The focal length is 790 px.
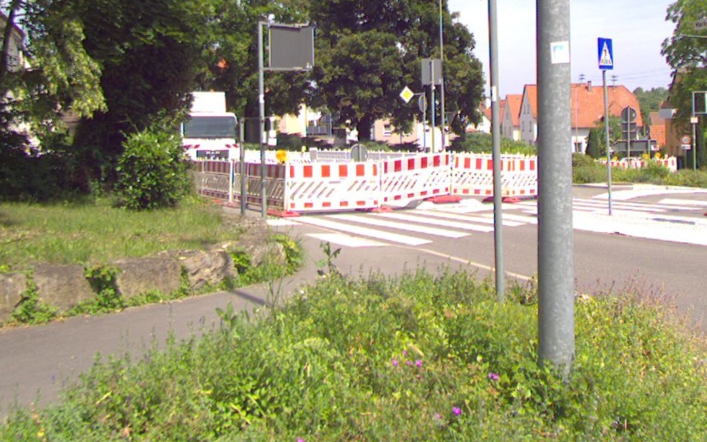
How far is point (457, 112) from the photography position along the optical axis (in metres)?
43.8

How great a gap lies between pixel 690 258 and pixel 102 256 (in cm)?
707

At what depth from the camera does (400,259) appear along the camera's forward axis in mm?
9445

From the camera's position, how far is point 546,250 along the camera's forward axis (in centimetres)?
1078

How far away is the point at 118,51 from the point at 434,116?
3268cm

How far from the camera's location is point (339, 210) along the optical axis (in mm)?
17332

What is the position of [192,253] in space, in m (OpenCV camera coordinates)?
(-1.52, 0.28, 7.48)

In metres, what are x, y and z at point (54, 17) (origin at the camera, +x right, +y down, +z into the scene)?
(-4.04, -2.63, 10.43)

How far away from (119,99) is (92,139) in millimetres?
1622

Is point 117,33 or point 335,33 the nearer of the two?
point 117,33

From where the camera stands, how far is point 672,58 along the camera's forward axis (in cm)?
6756

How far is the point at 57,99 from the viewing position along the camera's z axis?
1152 cm

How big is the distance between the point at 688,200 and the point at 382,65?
2248cm

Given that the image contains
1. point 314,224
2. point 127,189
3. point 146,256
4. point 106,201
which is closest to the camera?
point 146,256

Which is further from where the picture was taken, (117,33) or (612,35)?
(612,35)

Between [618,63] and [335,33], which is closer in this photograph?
[618,63]

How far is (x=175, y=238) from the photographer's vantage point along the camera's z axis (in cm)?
836

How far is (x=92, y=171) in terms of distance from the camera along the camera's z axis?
12501mm

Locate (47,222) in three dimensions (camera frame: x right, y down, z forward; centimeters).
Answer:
(-359, 0, 930)

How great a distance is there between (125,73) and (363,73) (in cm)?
2852

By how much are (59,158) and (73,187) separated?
1665 millimetres

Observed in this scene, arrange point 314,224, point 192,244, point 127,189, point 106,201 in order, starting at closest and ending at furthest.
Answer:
point 192,244 → point 127,189 → point 106,201 → point 314,224

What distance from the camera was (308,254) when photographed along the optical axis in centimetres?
921
